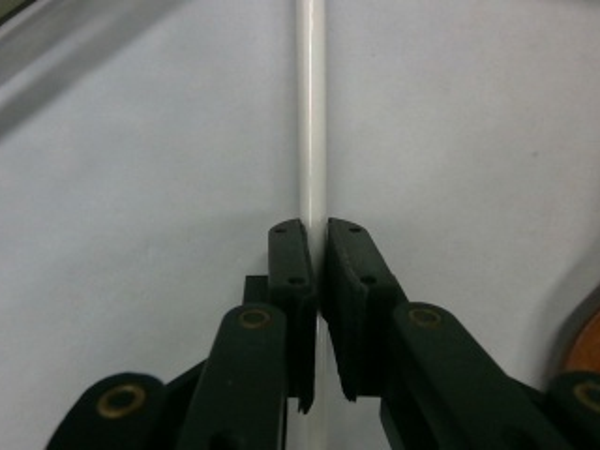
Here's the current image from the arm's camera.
| the spot at [255, 92] depth (from camera) (millimeters) | 115 |
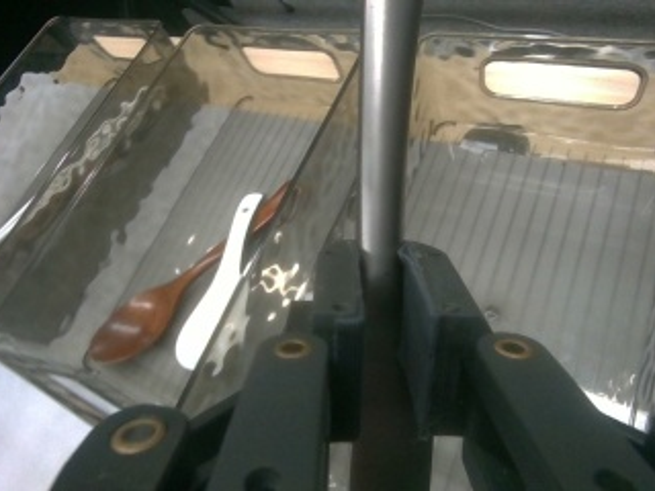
| the spot at [653, 238] depth (from camera) (millimeters) | 239 |
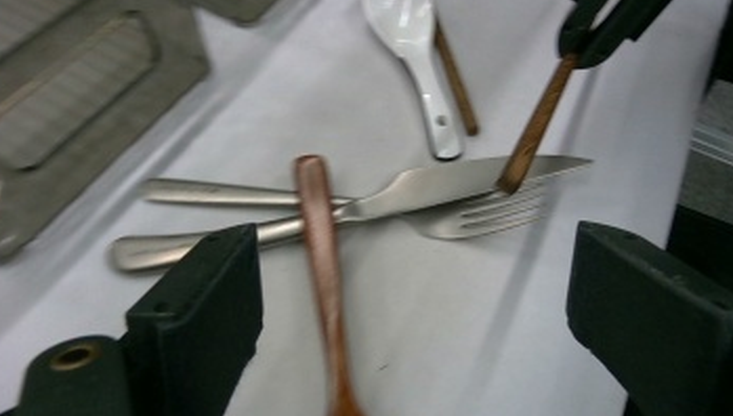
| the spot at [114, 259] depth (from camera) (millimeters) | 205 |
